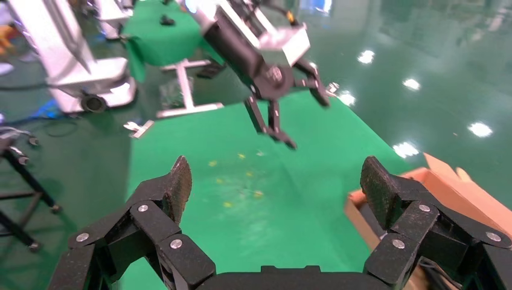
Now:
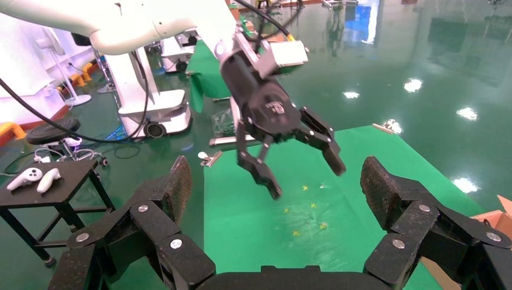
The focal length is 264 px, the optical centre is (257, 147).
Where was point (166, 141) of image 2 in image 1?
[109, 116]
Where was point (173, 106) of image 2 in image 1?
[113, 76]
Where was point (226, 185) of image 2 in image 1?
[153, 156]
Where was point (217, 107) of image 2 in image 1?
[166, 77]
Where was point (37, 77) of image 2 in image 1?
out of view
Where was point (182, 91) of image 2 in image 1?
[123, 59]
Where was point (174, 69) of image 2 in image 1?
[116, 35]
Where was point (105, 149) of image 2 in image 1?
[33, 126]
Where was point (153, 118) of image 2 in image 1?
[90, 90]
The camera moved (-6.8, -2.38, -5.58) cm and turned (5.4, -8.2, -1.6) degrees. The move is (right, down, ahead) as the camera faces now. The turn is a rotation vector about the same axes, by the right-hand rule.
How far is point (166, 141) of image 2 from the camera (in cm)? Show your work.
Same point in image 1: (109, 116)
Lens distortion: small
Without the rotation = (109, 116) rotated by (-5.4, 8.2, 1.6) degrees = (157, 139)
Disparity in x = 157 - 166 = -9 px, too small to triangulate
Depth by eye ≈ 227.8 cm
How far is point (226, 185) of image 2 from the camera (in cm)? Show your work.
Same point in image 1: (153, 156)
Lens distortion: small
Without the rotation = (153, 156) rotated by (-5.4, 8.2, 1.6) degrees = (194, 178)
Disparity in x = 194 - 226 = -32 px
Pixels from centre = 194 - 257 = -63 px
Depth = (focal length · move right - pixels from centre · move ahead) / disparity = (264 · (-6.8) - (-63) · (-5.58)) / (-32) = (-1795.2 - 351.54) / (-32) = -2146.74 / (-32) = 67.1 cm
